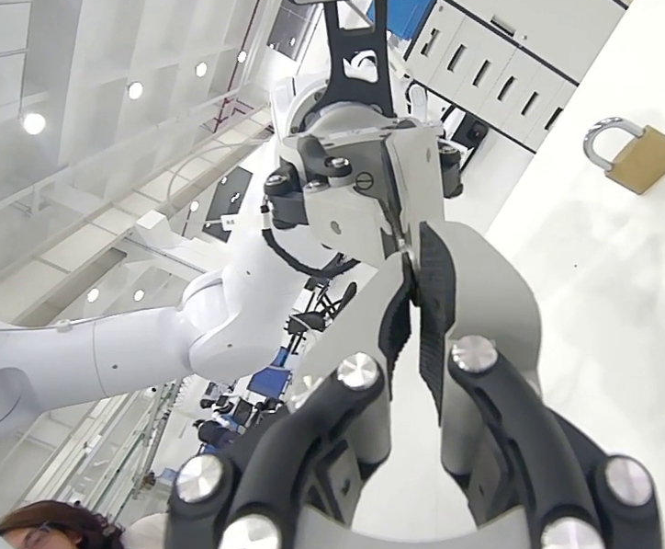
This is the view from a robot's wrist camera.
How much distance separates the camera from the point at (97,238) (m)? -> around 5.112 metres
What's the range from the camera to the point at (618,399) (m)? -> around 0.241 metres
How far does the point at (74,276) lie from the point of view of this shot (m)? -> around 4.817 metres
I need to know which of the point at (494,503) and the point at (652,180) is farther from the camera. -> the point at (652,180)
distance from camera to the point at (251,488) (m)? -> around 0.068 metres
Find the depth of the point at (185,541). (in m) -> around 0.070 metres
